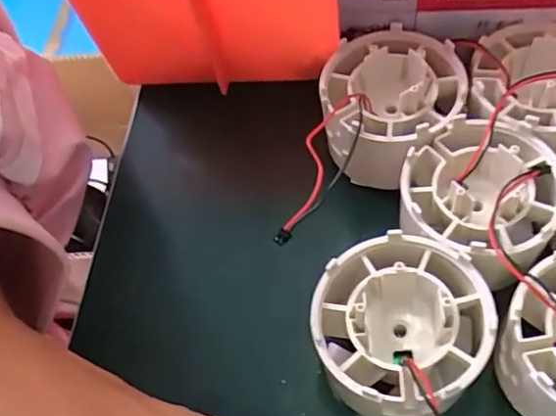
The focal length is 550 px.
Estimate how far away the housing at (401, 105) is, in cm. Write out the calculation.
Opposite edges: (395, 23), (395, 189)
Physical size ≈ 6.2 cm
Size in pixels = 189 − 23 = 166 px
Distance = focal length × physical size ÷ size in pixels = 550 × 6.2 ÷ 166 = 20.5 cm
